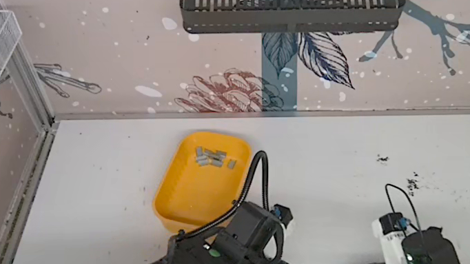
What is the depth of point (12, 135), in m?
1.154
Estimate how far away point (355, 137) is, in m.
1.192
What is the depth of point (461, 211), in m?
1.054
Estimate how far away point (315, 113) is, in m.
1.279
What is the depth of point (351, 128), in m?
1.232
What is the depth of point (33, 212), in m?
1.071
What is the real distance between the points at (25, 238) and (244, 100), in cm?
58.5
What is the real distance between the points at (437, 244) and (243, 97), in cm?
69.5
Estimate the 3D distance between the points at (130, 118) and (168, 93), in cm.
12.4
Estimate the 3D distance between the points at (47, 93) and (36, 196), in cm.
28.4
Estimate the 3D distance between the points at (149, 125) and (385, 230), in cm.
69.2
